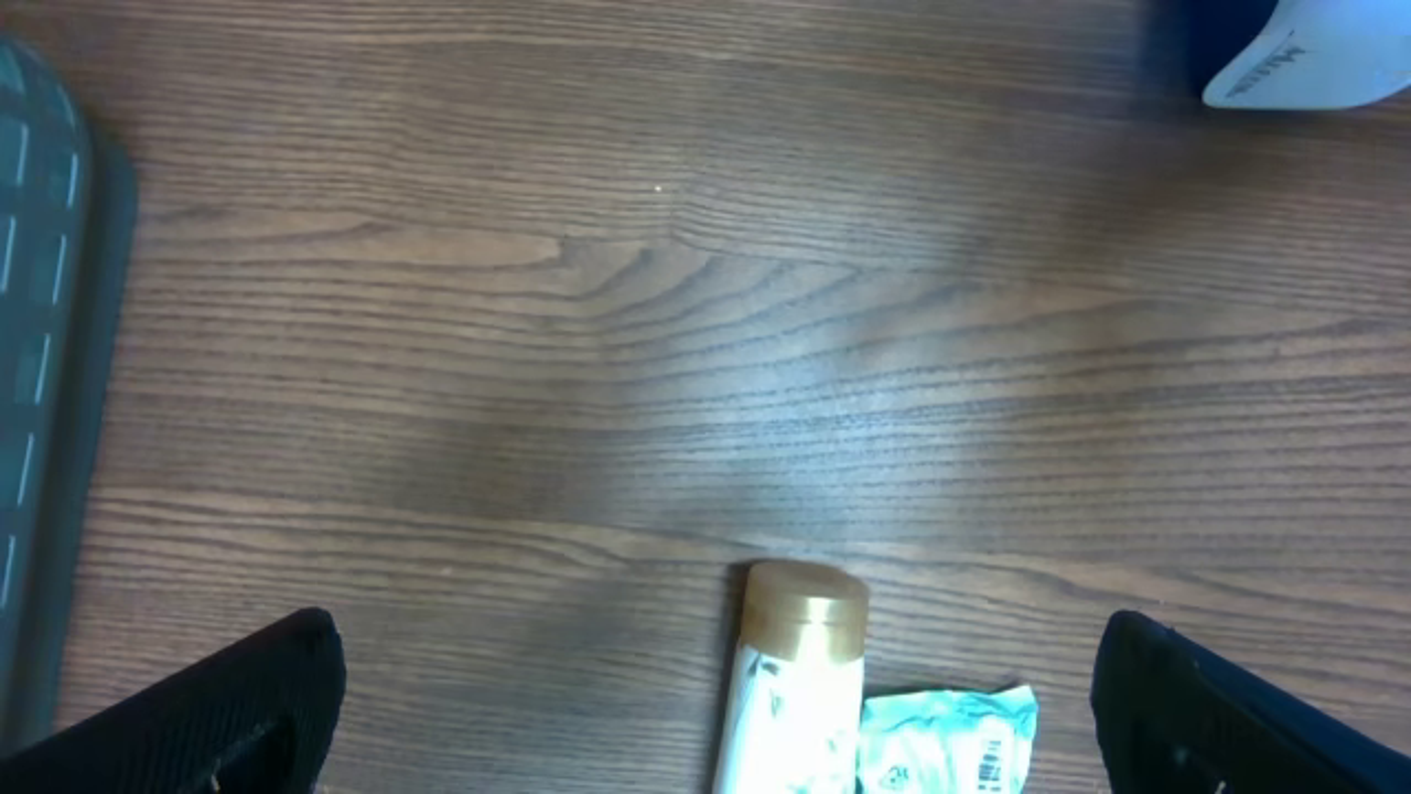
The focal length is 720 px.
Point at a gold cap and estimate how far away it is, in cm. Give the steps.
Position in the image: (805, 603)
Opposite edges: (745, 605), (866, 619)
Span in pixels = √((866 - 745)² + (619 - 605)²) = 122 px
Actual span ≈ 4.5 cm
Distance = focal length · actual span / span in pixels = 720 · 4.5 / 122 = 26.6 cm
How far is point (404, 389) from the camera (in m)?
0.305
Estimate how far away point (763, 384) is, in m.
0.310
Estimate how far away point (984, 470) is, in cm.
31.2
